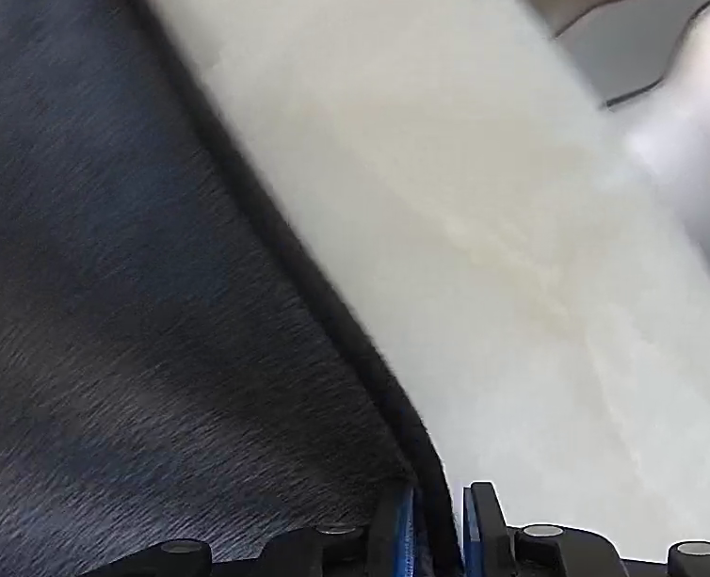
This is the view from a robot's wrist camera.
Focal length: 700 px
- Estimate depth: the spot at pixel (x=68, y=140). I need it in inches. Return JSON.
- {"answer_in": 6.6}
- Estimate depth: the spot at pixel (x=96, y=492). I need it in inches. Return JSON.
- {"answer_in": 5.2}
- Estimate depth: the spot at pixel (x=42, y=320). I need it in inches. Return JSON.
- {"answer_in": 5.7}
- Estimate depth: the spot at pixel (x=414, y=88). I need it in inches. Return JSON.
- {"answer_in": 11.0}
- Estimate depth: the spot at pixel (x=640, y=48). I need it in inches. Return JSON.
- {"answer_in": 34.1}
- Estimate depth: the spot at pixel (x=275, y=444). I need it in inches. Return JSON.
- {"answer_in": 6.4}
